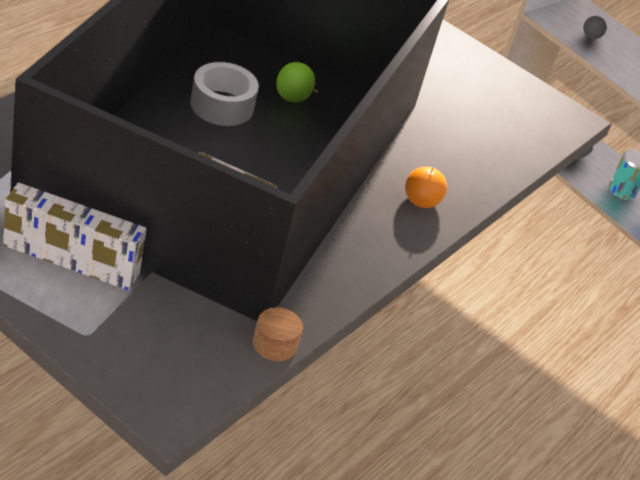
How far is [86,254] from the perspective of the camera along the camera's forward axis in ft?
5.42

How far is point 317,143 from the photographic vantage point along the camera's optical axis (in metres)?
1.98

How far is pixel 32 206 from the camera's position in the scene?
162.8cm

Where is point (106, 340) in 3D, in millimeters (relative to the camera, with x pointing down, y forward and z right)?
(129, 1603, -274)

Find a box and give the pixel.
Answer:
(73,236)

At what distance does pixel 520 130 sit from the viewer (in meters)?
2.13

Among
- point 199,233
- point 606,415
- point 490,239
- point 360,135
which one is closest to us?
point 199,233

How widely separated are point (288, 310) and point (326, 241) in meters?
0.20

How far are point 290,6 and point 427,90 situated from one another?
0.28 m

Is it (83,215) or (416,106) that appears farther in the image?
(416,106)

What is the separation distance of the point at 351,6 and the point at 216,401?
768 millimetres

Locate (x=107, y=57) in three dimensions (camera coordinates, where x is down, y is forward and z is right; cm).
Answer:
(-26.5, 181.3, -30.8)

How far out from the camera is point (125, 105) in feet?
6.41

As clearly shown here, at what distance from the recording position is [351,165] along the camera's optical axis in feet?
5.84

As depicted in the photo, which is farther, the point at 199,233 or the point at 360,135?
the point at 360,135

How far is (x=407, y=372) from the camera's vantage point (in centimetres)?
258.9

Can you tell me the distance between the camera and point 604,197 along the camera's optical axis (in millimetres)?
3138

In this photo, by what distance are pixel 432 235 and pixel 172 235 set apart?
0.43 meters
